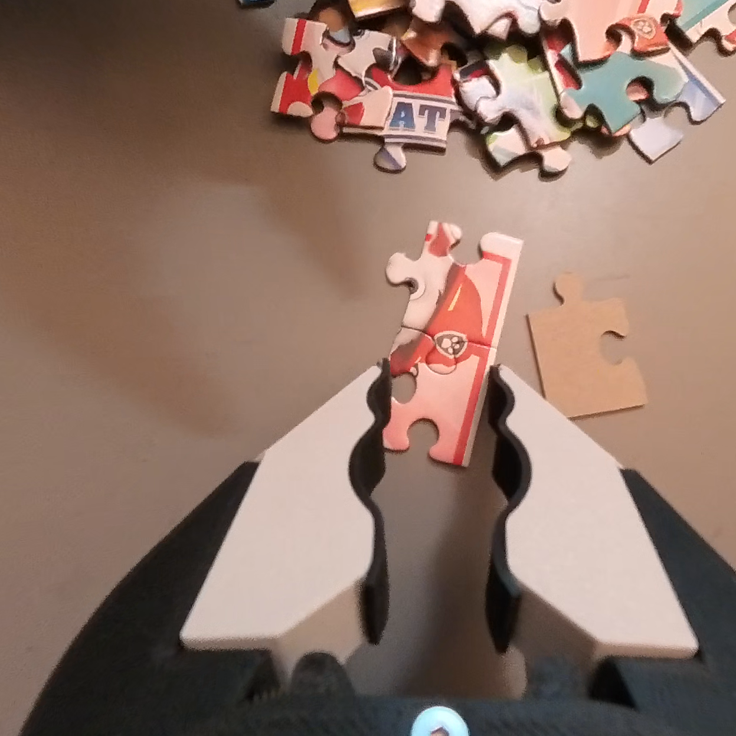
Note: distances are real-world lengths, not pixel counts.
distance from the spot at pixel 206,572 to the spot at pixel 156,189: 14.8 cm.
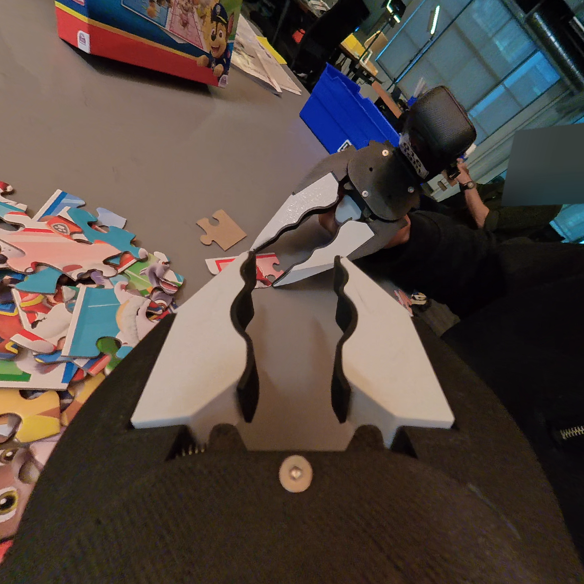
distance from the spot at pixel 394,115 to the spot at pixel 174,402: 203.6 cm.
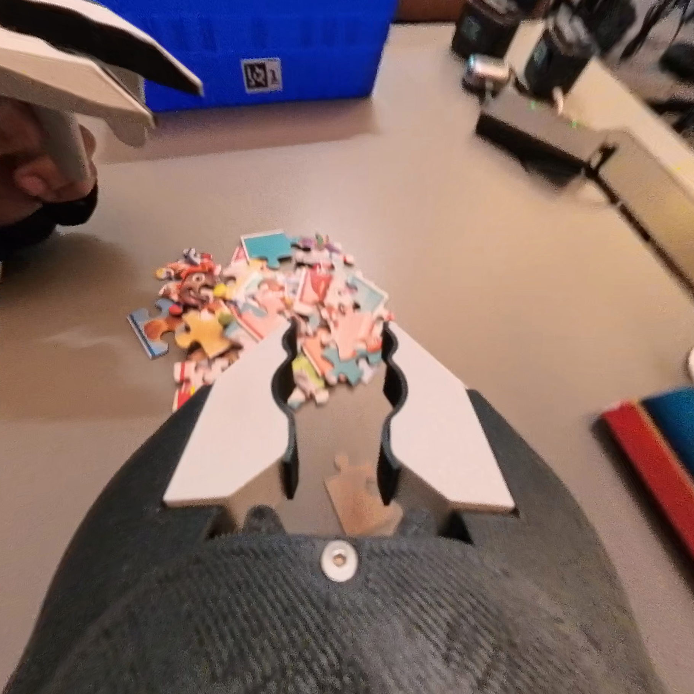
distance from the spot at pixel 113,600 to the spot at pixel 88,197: 27.0 cm.
